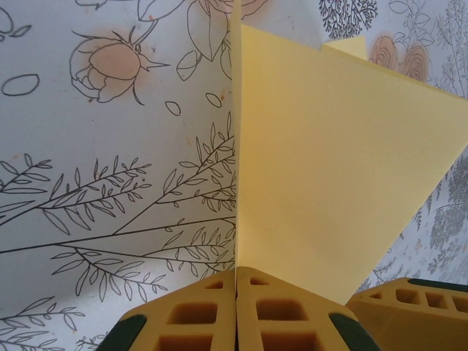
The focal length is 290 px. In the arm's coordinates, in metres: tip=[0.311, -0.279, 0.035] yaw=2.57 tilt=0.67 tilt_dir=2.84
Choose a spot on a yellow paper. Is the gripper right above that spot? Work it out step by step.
Yellow paper: at (348, 142)
Where the gripper would land: (197, 251)
Offset right in the image ≈ 0.061 m
Offset up in the image ≈ 0.038 m
Image right, in the arm's axes = (cos(yaw), sin(yaw)) = (cos(2.57), sin(2.57)) = (-0.841, 0.541)
Image up, in the arm's axes = (-sin(yaw), cos(yaw)) = (-0.541, -0.841)
Move = offset right × image right + offset up × image up = 0.061 × (-0.841, 0.541) + 0.038 × (-0.541, -0.841) = (-0.072, 0.001) m
New position = tip + move = (0.311, -0.279) + (-0.072, 0.001) = (0.239, -0.278) m
Distance to move = √((-0.072)² + 0.001²) = 0.072 m
Lined up (within 0.02 m)? 0.072 ≥ 0.02, so no
